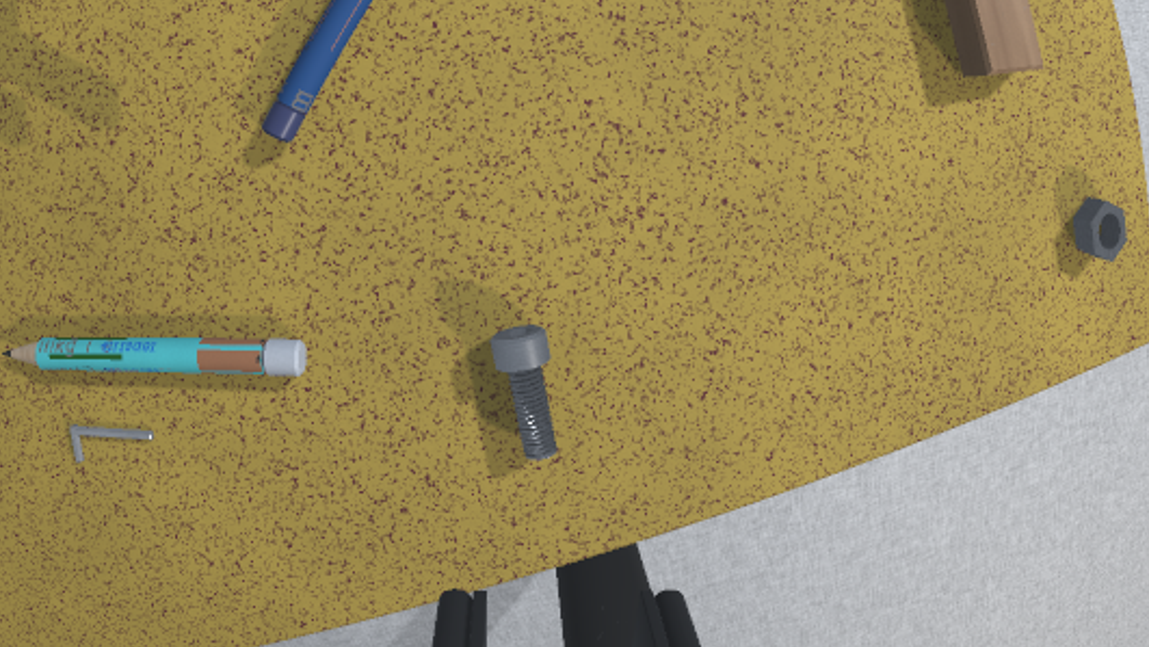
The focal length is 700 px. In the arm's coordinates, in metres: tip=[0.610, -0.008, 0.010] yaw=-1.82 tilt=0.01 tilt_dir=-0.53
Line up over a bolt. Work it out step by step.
Bolt: pixel (526, 386)
Spot straight below the gripper: (539, 422)
Gap right in the image ≈ -0.004 m
Gap up in the image ≈ 0.011 m
Image right, in the arm's axes = (cos(yaw), sin(yaw)) = (cos(-1.82), sin(-1.82)) = (-0.247, -0.969)
Image up, in the arm's axes = (-sin(yaw), cos(yaw)) = (0.969, -0.247)
Move = gap right × image right + gap up × image up = -0.004 × (-0.247, -0.969) + 0.011 × (0.969, -0.247) = (0.012, 0.001) m
Target = tip + move = (0.610, -0.008) + (0.012, 0.001) = (0.622, -0.007) m
Length of the move = √(0.012² + 0.001²) = 0.012 m
Lined up already (within 0.02 m)? 0.012 < 0.02, so yes
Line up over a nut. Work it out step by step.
Nut: pixel (1108, 228)
Spot straight below the gripper: (539, 422)
Gap right in the image ≈ 0.204 m
Gap up in the image ≈ 0.076 m
Image right, in the arm's axes = (cos(yaw), sin(yaw)) = (cos(-1.82), sin(-1.82)) = (-0.247, -0.969)
Image up, in the arm's axes = (-sin(yaw), cos(yaw)) = (0.969, -0.247)
Move = gap right × image right + gap up × image up = 0.204 × (-0.247, -0.969) + 0.076 × (0.969, -0.247) = (0.023, -0.216) m
Target = tip + move = (0.610, -0.008) + (0.023, -0.216) = (0.633, -0.224) m
Length of the move = √(0.023² + (-0.216)²) = 0.217 m
Lined up already (within 0.02 m)? 0.217 ≥ 0.02, so no
